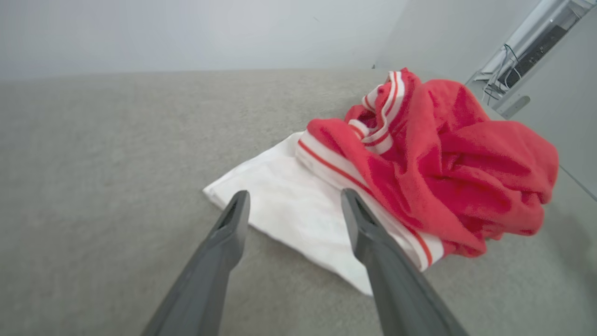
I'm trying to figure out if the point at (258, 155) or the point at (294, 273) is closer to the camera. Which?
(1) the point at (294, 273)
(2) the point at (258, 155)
1
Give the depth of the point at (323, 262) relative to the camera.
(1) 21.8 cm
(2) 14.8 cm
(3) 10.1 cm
2
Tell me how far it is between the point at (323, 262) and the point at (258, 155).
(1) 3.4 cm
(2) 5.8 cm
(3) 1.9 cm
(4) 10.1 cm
4
